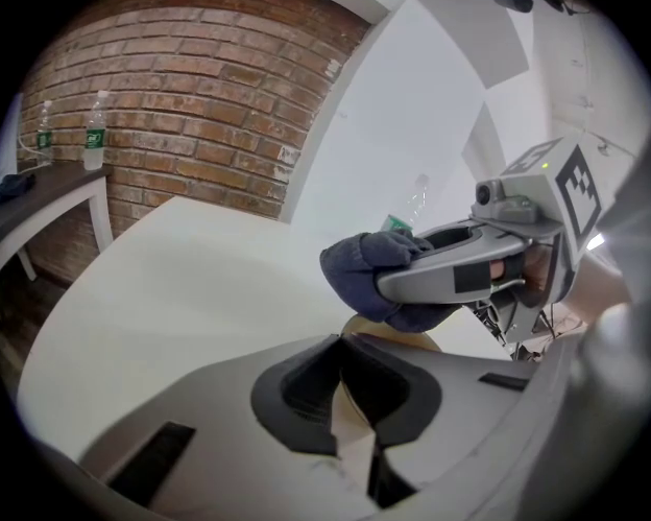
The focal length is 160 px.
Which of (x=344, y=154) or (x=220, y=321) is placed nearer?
(x=220, y=321)

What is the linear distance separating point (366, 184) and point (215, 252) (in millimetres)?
327

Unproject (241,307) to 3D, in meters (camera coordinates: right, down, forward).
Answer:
(-0.079, 0.045, 0.136)

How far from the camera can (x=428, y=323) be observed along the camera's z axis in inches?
3.67

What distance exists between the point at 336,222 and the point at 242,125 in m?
0.361

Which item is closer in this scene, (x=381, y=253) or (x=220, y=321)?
(x=381, y=253)

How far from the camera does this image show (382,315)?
3.95 inches

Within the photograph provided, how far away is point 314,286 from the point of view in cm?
20.9

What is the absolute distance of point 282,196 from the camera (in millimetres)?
457

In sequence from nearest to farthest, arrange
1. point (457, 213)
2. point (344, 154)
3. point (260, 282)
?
point (260, 282) < point (344, 154) < point (457, 213)

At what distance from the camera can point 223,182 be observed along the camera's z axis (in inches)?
14.65

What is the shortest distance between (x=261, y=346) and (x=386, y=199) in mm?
400

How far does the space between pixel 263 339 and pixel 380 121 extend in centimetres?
41.9

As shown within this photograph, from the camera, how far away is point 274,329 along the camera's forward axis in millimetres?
135

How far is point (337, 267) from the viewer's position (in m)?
0.096

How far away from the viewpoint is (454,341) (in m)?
0.238

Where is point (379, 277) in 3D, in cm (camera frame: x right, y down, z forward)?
(3.3, 1.0, 9.2)

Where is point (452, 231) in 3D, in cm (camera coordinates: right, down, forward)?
(12.0, -2.7, 12.2)

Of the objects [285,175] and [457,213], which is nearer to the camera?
[285,175]

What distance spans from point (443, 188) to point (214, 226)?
61.8 cm

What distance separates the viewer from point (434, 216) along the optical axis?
0.488 metres

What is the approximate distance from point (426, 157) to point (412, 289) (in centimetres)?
43.8

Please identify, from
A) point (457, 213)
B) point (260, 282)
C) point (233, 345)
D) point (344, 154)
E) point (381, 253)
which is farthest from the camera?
point (457, 213)
